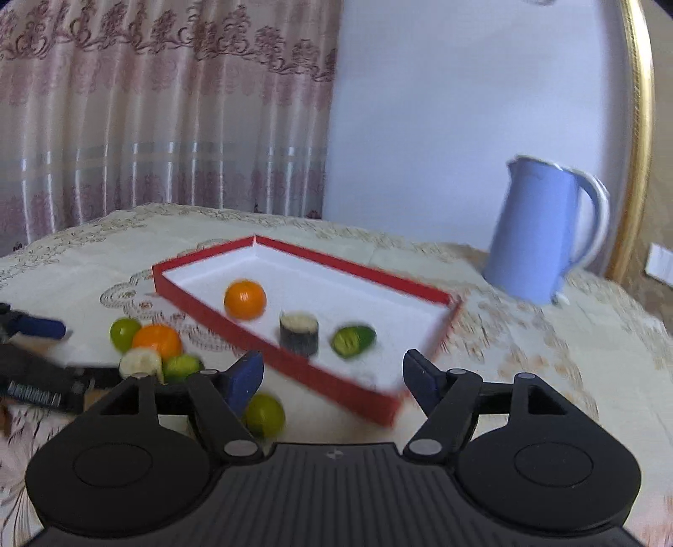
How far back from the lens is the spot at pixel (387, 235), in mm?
677 mm.
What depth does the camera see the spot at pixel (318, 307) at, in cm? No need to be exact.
36 cm.
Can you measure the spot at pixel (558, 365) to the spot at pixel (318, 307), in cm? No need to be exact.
29 cm.
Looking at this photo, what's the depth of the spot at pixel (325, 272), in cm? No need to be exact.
42 cm.
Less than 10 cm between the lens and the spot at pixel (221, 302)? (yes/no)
No.
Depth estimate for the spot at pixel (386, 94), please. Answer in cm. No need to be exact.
110 cm.
